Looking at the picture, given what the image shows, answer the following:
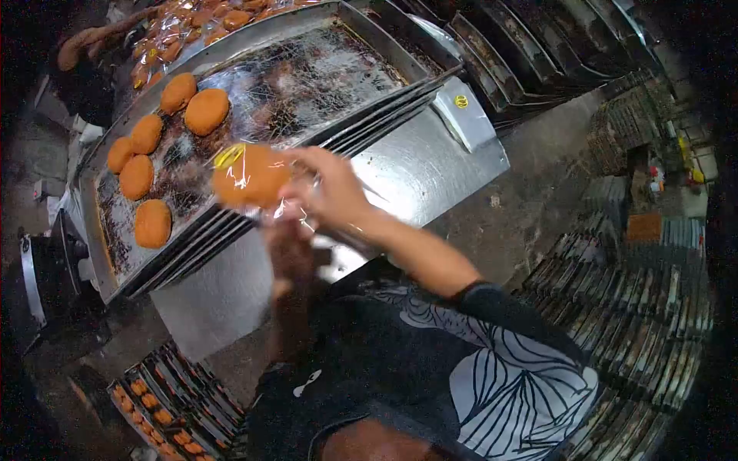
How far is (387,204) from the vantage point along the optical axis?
23.21 inches

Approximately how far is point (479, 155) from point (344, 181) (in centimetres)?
53.2

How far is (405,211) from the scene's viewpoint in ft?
1.94

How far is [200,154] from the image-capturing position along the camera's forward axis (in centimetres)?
35.1

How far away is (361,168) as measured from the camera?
1.894ft

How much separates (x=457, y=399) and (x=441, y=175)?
0.55m

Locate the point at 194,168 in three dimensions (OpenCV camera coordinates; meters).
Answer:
(-0.322, -0.129, 0.350)

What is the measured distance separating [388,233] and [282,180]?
14.4 centimetres

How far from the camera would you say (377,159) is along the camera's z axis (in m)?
0.58

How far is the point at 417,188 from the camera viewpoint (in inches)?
23.17

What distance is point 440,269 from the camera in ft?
1.08

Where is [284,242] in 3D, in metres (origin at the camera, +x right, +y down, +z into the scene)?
(-0.091, 0.007, 0.258)

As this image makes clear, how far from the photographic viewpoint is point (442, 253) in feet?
1.09

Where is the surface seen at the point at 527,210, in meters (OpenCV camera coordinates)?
(1.222, -0.198, 1.465)

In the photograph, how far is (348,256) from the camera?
0.56 metres
